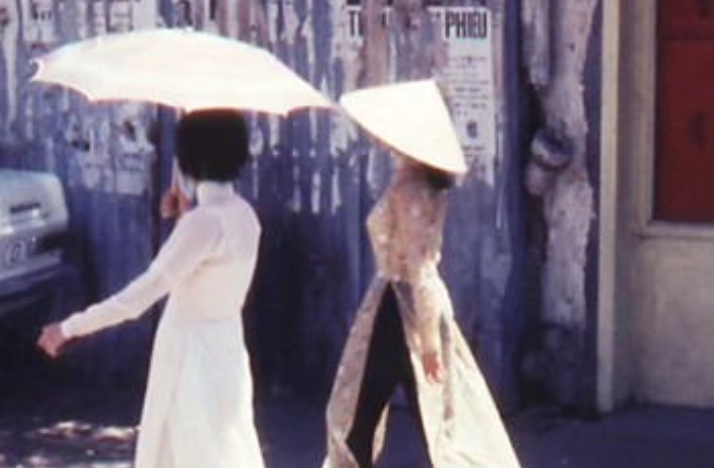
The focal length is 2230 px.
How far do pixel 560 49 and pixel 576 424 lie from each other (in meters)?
1.66

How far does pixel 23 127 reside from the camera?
36.1 feet

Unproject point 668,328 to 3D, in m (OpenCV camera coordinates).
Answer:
(1.40, 0.43, 10.09)

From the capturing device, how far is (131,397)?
10766 millimetres

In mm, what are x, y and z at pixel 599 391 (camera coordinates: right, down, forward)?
(1078, 702, 9978)

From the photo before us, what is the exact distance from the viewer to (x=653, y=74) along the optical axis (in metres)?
9.96

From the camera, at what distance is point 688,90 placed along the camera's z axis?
9925 millimetres

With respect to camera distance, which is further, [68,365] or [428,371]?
[68,365]

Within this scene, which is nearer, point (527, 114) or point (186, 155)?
point (186, 155)

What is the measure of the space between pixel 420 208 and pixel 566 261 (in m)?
2.40

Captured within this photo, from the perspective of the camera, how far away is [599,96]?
32.2 feet

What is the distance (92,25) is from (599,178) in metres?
2.61

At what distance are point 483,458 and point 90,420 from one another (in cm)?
301

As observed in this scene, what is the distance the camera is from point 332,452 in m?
7.80

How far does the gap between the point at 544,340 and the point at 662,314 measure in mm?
544

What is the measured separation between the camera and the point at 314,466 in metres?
9.42

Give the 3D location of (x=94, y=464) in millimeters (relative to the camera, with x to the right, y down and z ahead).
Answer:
(-1122, 987, 9540)

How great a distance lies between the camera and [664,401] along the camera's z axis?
400 inches

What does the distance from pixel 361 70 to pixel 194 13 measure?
0.92 meters

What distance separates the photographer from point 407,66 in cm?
1003

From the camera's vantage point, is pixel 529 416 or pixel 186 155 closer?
pixel 186 155
